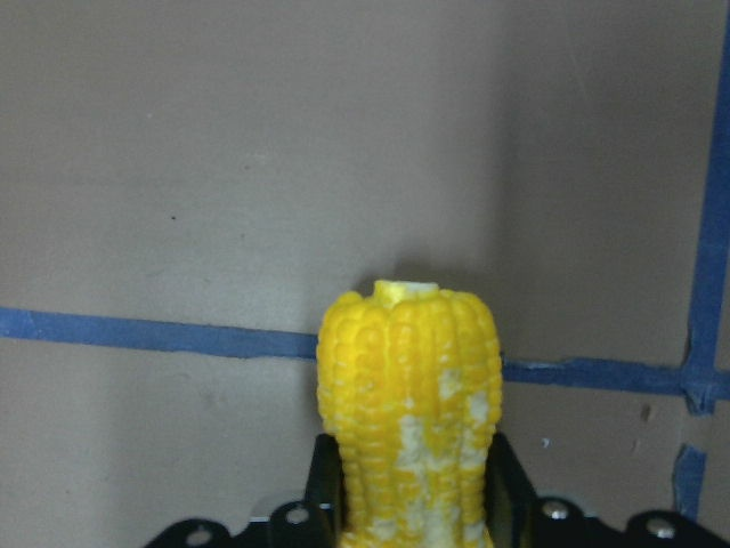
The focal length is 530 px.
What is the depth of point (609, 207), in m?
0.164
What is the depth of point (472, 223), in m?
0.167
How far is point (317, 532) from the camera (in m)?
0.107
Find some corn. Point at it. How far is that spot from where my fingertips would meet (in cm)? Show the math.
Where the fingertips would meet: pixel (409, 466), depth ≈ 16.0 cm
Corn: pixel (412, 400), depth ≈ 12.3 cm
Forward = object depth - fingertip depth = 12.3 - 16.0 = -3.7 cm
Right of the fingertips ≈ -0.2 cm
Down from the fingertips ≈ -2.9 cm
Total distance = √(forward² + right² + down²) = √((-3.7)² + (-0.2)² + (-2.9)²) = 4.7 cm
